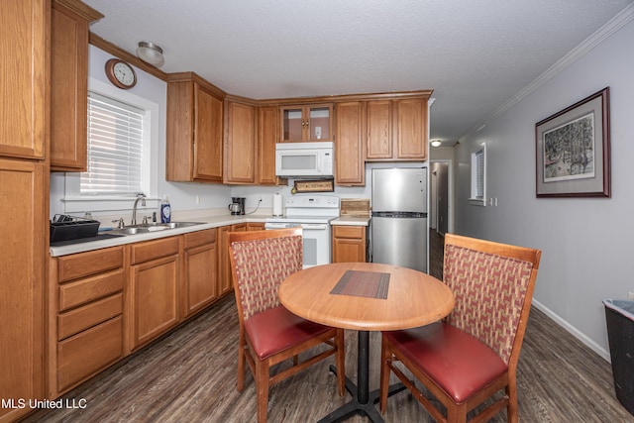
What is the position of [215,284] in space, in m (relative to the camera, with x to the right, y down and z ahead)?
(-1.04, 0.75, 2.77)

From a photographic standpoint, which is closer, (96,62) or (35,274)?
(35,274)

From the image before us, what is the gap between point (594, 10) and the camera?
68.1 inches

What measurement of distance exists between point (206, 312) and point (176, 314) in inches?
19.5

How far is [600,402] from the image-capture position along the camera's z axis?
151 cm

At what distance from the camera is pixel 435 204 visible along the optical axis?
7.98 m

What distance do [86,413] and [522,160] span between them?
13.9 feet

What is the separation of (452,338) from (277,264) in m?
1.01

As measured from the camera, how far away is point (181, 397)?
1553mm

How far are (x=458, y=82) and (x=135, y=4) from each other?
289 cm

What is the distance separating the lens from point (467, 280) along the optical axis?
1373mm

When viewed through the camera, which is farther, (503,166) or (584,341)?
(503,166)

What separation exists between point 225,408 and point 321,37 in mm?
2524

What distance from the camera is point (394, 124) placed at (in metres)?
3.27

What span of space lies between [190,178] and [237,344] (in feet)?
5.56

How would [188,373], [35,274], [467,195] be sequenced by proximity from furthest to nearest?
[467,195], [188,373], [35,274]

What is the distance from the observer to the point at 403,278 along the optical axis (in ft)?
4.51

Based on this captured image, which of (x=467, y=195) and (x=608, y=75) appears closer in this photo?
(x=608, y=75)

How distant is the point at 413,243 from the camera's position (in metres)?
3.19

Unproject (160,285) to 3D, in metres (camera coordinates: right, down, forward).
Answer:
(-1.20, 0.57, 2.09)

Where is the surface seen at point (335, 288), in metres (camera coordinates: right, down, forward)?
(0.08, 0.35, 1.24)

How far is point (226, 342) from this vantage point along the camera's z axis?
7.07 feet

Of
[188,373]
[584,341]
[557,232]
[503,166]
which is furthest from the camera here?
[503,166]
